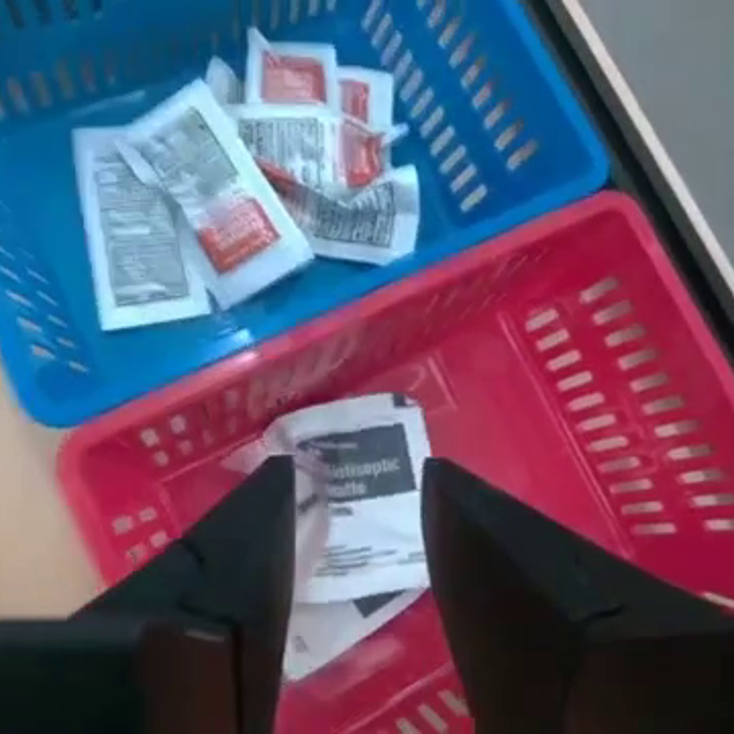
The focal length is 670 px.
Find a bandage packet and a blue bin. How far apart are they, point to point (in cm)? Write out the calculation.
Bandage packet: pixel (184, 151), depth ≈ 19.8 cm
Blue bin: pixel (3, 72), depth ≈ 18.0 cm
Difference in the image plane ≈ 4.9 cm
Depth difference = 19.8 - 18.0 = 1.8 cm
Total distance = √(difference in the image plane² + depth difference²) = √(4.9² + 1.8²) = 5.2 cm
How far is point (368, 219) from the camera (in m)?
0.203
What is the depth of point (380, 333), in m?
0.167
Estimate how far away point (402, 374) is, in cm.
20.7
